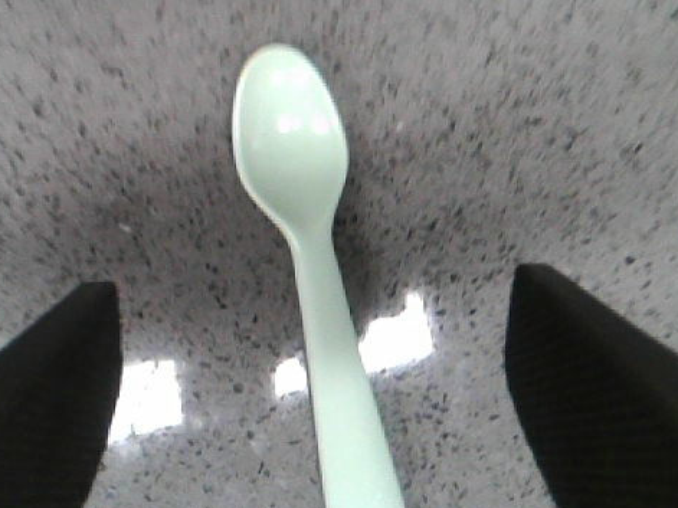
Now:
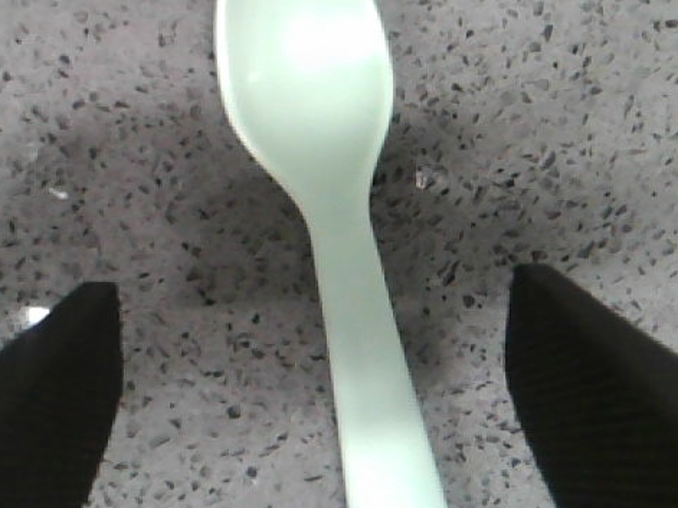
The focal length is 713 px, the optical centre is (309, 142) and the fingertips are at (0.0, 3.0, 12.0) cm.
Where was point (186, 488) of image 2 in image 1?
[202, 446]
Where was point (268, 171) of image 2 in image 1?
[265, 215]
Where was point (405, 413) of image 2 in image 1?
[360, 389]
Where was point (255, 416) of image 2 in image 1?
[253, 392]
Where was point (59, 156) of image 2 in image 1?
[127, 202]
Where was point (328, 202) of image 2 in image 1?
[305, 236]
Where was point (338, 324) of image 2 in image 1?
[312, 325]
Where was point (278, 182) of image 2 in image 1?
[272, 222]
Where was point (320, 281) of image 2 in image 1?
[300, 292]
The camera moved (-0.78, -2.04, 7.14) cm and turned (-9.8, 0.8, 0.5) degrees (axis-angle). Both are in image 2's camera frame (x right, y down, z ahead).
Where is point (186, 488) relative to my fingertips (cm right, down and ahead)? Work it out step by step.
Match in image 1: (202, 446)
Lens distortion: small
With the camera's turn undone = (202, 446) rotated by (9.8, -0.8, -0.5) degrees = (200, 312)
Parallax in y = 312 - 488 = -176 px
Pixels from centre = 312 - 142 = 170 px
Depth = (focal length * move down - pixels from centre * move ahead) / parallax = (713 * (-2.04) - 170 * 7.14) / (-176) = (-1454.52 - 1213.8) / (-176) = -2668.32 / (-176) = 15.2 cm
Right of the camera = (x - centre x) * depth / focal length = (186 - 309) * 15.2 / 713 = -2.6 cm
Down from the camera = (y - centre y) * depth / focal length = (488 - 142) * 15.2 / 713 = 7.4 cm
From the fingertips = (right, down, depth) - fingertips = (-2.6, 7.4, 15.2) - (0.0, 3.0, 12.0) = (-2.6, 4.4, 3.2) cm
If I closed now, would that point be between the fingertips? no
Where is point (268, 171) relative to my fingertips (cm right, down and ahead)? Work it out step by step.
Match in image 1: (265, 215)
Lens distortion: small
With the camera's turn undone = (265, 215) rotated by (9.8, -0.8, -0.5) degrees = (255, 93)
Parallax in y = 93 - 171 = -78 px
Pixels from centre = 93 - 142 = -49 px
Depth = (focal length * move down - pixels from centre * move ahead) / parallax = (713 * (-2.04) - (-49) * 7.14) / (-78) = (-1454.52 - (-349.86)) / (-78) = -1104.66 / (-78) = 14.2 cm
Right of the camera = (x - centre x) * depth / focal length = (268 - 309) * 14.2 / 713 = -0.8 cm
Down from the camera = (y - centre y) * depth / focal length = (171 - 142) * 14.2 / 713 = 0.6 cm
From the fingertips = (right, down, depth) - fingertips = (-0.8, 0.6, 14.2) - (0.0, 3.0, 12.0) = (-0.8, -2.4, 2.2) cm
If I closed now, would that point be between the fingertips? no
